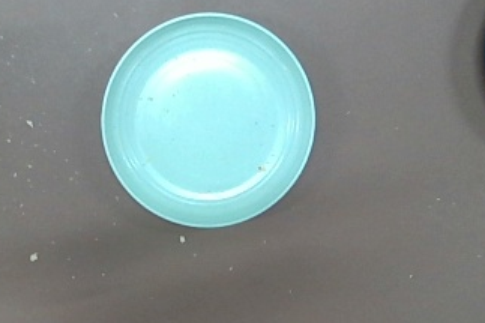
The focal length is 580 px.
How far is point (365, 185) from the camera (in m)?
0.57
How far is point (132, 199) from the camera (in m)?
0.58
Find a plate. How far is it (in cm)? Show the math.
Position in the image: (207, 102)
Edge pixels: (208, 14), (208, 227)
Size in the image = 227 - 14 = 213 px
True size ≈ 19.9 cm
Depth = focal length × true size / size in the image = 580 × 19.9 / 213 = 54.2 cm
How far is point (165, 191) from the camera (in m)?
0.57
